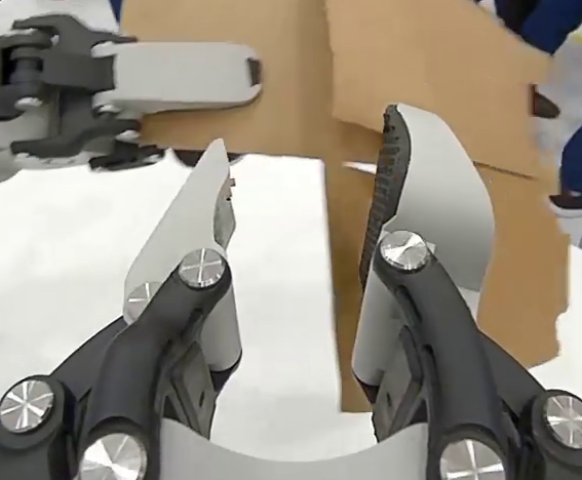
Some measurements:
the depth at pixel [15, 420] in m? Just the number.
0.074
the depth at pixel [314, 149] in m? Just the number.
0.161
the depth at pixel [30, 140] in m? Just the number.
0.155
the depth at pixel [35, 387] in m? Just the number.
0.078
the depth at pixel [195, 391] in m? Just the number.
0.086
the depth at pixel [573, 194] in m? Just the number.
1.448
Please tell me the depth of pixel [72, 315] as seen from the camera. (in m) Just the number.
0.419
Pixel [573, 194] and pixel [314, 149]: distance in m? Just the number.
1.541
